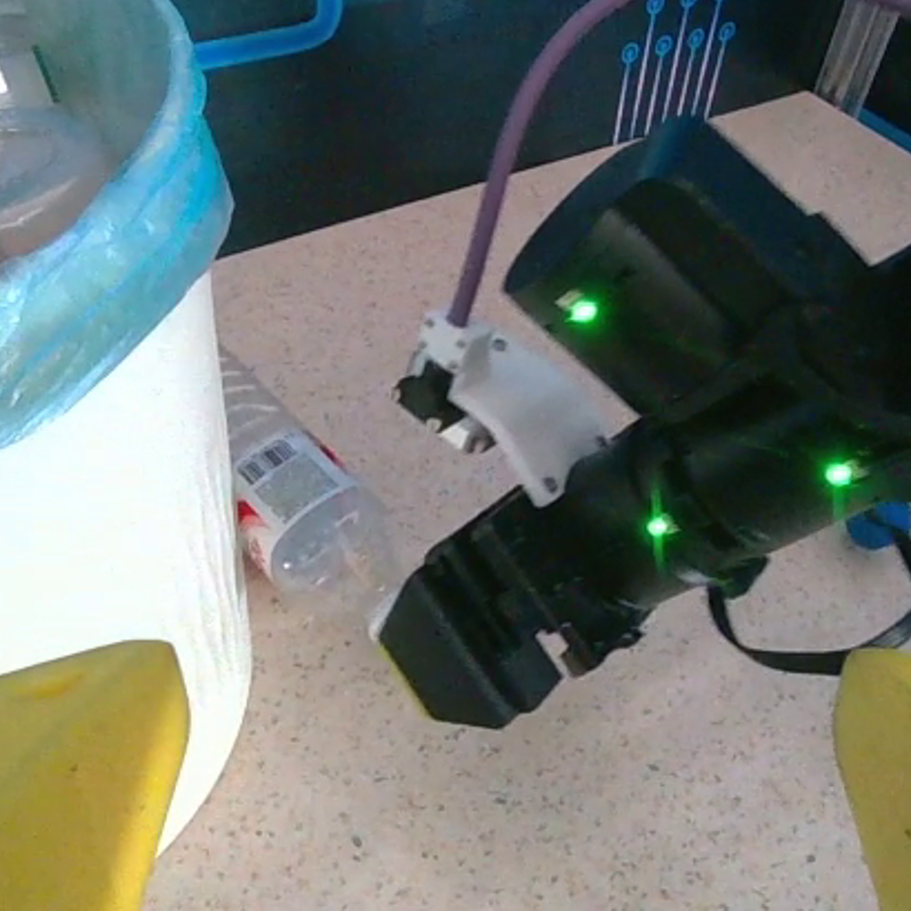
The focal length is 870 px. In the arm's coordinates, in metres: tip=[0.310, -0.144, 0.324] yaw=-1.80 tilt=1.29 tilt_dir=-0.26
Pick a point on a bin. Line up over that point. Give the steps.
Bin: pixel (43, 421)
Going straight down, the gripper lands: below the picture
Gap right in the picture ≈ -0.089 m
Gap up in the picture ≈ 0.073 m
Picture right, in the arm's axes = (cos(yaw), sin(yaw)) = (cos(-1.80), sin(-1.80)) = (-0.227, -0.974)
Picture up, in the arm's axes = (-sin(yaw), cos(yaw)) = (0.974, -0.227)
Move = gap right × picture right + gap up × picture up = -0.089 × (-0.227, -0.974) + 0.073 × (0.974, -0.227) = (0.091, 0.070) m
Target = tip + move = (0.310, -0.144) + (0.091, 0.070) = (0.401, -0.074) m
Distance to move = √(0.091² + 0.070²) = 0.115 m
Lined up already (within 0.02 m)? 0.115 ≥ 0.02, so no
